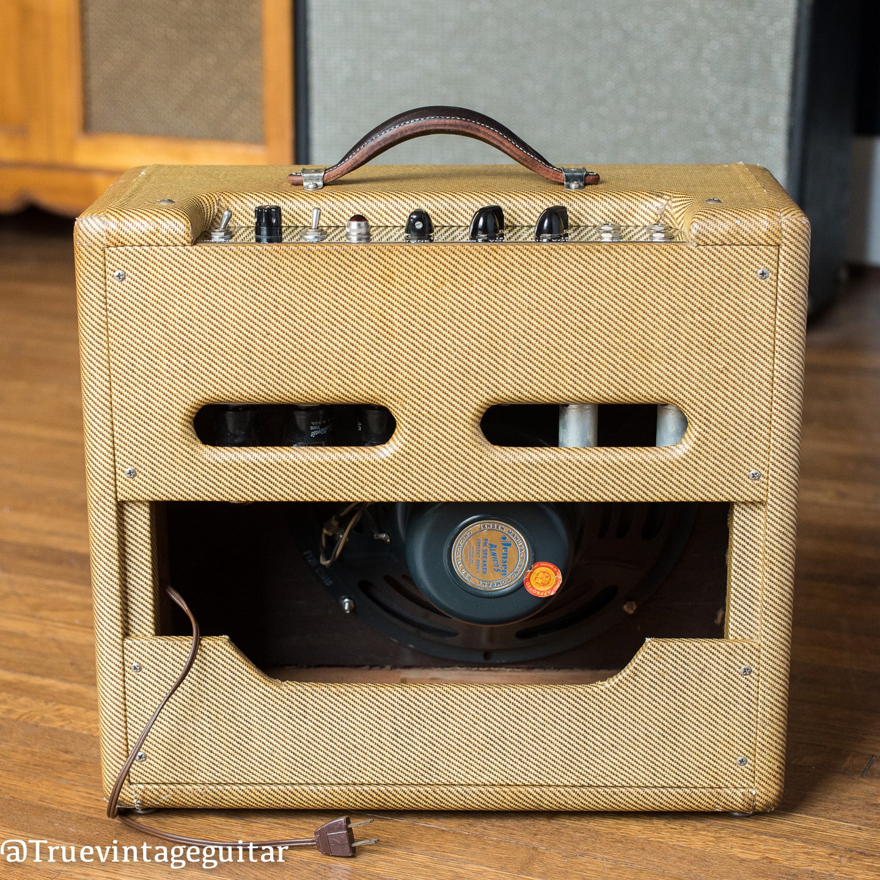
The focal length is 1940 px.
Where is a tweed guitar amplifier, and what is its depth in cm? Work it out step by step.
Pixel: (445, 482)
Edge pixels: (91, 472), (794, 487)
Apparent size = √((794 − 91)² + (487 − 472)²) = 703 px
Physical size ≈ 50.7 cm
Depth = focal length × physical size ÷ apparent size = 1940 × 50.7 ÷ 703 = 139.9 cm
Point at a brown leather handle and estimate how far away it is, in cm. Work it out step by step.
Pixel: (440, 125)
Edge pixels: (289, 175), (598, 178)
Apparent size = √((598 − 289)² + (178 − 175)²) = 309 px
Physical size ≈ 22.4 cm
Depth = focal length × physical size ÷ apparent size = 1940 × 22.4 ÷ 309 = 140.6 cm
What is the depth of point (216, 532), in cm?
152.7
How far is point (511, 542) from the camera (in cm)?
142.9
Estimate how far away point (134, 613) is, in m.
1.41
